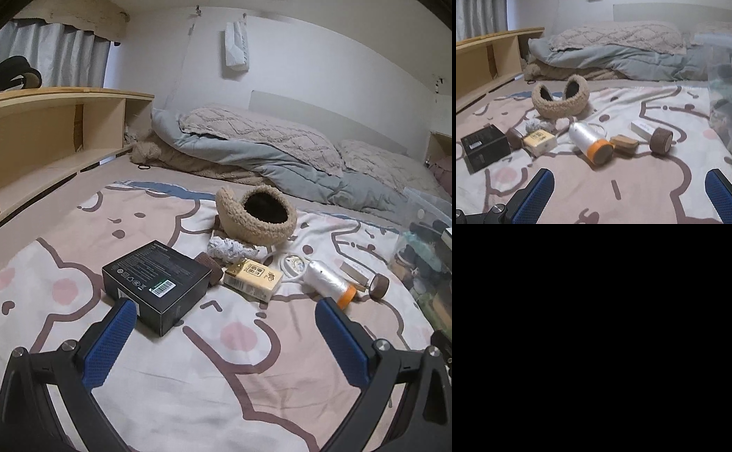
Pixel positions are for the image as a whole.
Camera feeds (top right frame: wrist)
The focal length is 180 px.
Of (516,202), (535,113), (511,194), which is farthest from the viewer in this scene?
(535,113)

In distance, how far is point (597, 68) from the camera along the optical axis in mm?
817

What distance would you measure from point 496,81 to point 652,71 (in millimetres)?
889

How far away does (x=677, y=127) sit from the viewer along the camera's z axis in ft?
1.103

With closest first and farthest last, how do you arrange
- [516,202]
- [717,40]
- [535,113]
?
[516,202], [717,40], [535,113]

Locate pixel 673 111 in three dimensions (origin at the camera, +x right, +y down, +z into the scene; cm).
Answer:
(18.8, -0.3, 39.3)

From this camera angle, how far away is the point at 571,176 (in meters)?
0.258

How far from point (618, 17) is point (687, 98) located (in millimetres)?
929

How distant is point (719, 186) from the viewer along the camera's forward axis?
0.242ft

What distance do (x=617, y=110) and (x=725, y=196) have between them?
1.195 ft

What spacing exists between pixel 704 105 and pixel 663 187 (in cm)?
27.3

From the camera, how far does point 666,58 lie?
0.687 metres

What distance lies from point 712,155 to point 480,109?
27.51 inches

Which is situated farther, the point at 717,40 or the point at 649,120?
the point at 649,120

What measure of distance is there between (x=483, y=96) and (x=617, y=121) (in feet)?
2.461

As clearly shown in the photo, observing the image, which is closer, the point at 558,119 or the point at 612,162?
the point at 612,162

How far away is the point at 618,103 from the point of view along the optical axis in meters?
0.447

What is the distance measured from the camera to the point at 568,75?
87.1cm

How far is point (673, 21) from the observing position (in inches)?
39.37

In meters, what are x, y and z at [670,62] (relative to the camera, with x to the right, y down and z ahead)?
(0.311, -0.212, 0.677)

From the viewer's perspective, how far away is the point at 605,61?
787mm

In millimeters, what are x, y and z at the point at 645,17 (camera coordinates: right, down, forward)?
(319, -643, 1048)

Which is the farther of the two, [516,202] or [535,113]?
[535,113]
